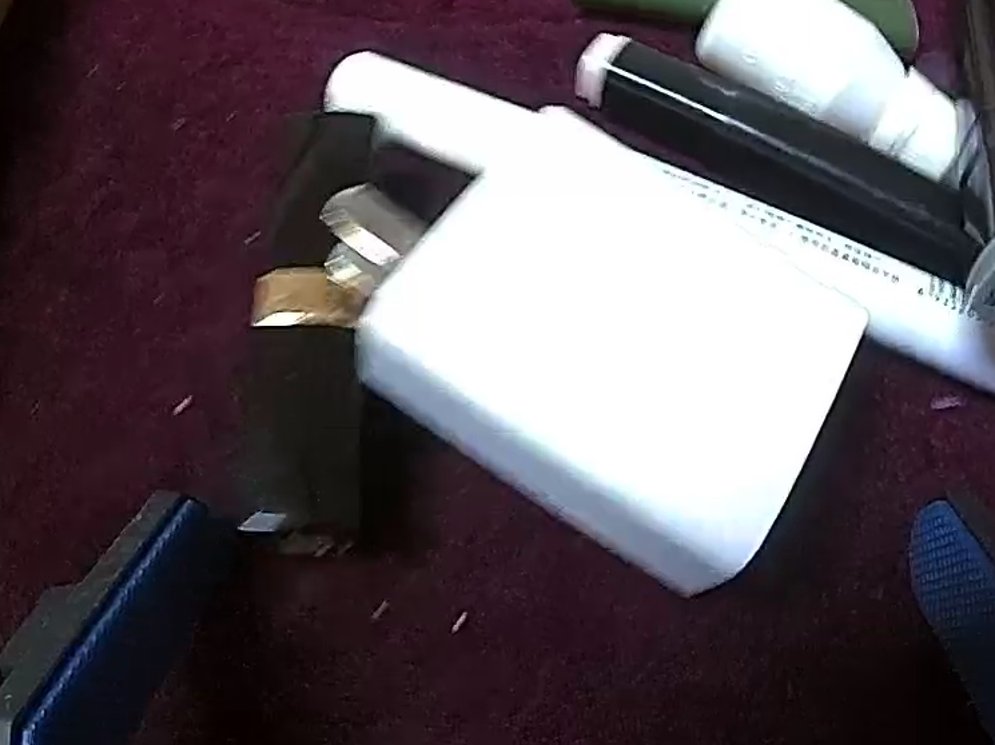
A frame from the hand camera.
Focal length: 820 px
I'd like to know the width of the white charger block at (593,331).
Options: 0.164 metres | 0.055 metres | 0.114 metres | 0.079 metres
0.055 metres
